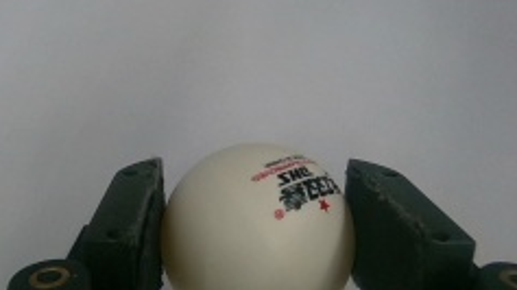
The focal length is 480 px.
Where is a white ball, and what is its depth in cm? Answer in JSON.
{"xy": [256, 219], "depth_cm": 7.1}
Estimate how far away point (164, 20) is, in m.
0.169
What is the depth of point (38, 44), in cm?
16.7
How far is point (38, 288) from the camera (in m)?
0.065
